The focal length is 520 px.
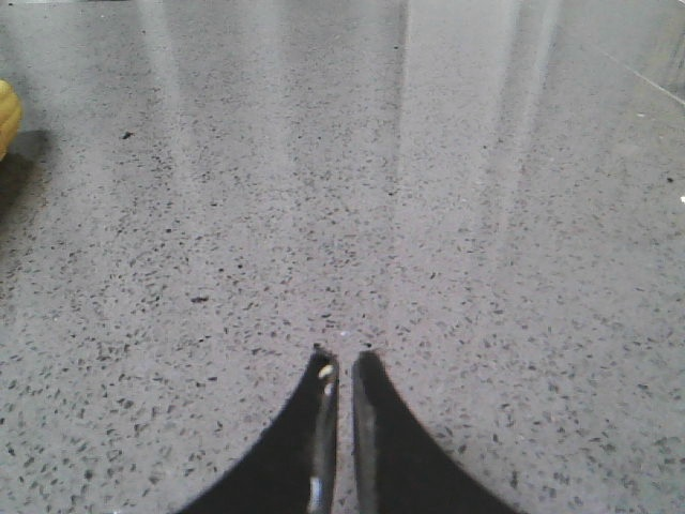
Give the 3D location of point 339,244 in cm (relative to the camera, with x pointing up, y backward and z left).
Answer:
(0.0, -21.9, 0.3)

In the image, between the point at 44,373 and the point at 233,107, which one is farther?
the point at 233,107

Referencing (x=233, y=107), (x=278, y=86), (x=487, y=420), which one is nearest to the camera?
(x=487, y=420)

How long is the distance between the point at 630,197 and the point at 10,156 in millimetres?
314

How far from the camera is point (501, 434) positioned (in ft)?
0.490

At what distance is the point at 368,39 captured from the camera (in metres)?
0.458

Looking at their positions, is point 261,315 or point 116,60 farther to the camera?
point 116,60

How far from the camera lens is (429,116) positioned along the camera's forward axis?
0.326 meters

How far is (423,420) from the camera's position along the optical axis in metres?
0.153

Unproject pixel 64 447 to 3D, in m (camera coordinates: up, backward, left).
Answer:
(-0.055, -0.146, 0.078)

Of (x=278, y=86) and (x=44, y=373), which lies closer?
(x=44, y=373)

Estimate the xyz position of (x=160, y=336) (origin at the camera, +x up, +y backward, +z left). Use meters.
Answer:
(-0.031, -0.178, 0.063)

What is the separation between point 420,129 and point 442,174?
0.180ft

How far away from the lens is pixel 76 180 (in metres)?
0.260

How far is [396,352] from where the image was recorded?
0.566 feet

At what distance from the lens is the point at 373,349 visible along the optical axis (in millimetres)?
174

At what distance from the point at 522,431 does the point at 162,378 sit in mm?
109

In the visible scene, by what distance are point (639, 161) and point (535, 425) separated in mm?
189

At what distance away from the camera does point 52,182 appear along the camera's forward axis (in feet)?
0.848

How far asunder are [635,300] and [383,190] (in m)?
0.117

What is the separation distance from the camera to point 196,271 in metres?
0.205

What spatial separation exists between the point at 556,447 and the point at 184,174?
206 mm

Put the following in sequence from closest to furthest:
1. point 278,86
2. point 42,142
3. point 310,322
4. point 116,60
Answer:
point 310,322 < point 42,142 < point 278,86 < point 116,60
